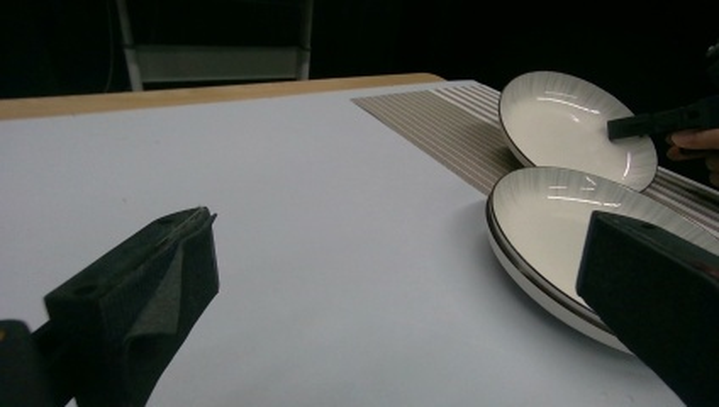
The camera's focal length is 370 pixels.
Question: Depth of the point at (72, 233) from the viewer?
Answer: The point at (72, 233) sits about 232 mm away.

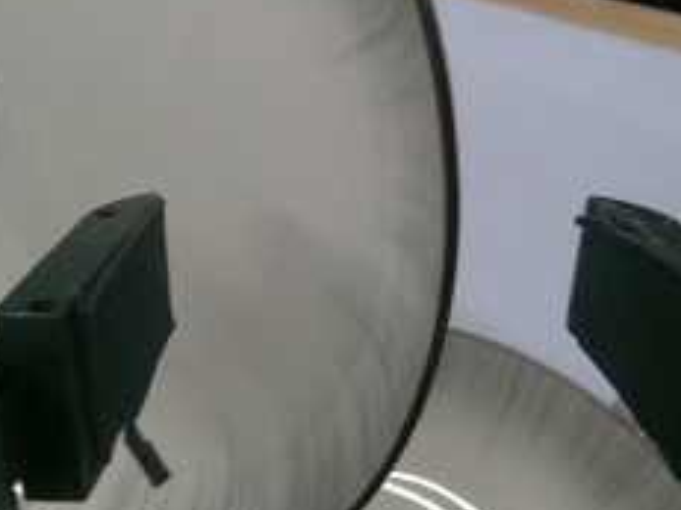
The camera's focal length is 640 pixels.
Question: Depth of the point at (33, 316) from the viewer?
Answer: The point at (33, 316) sits about 65 mm away.

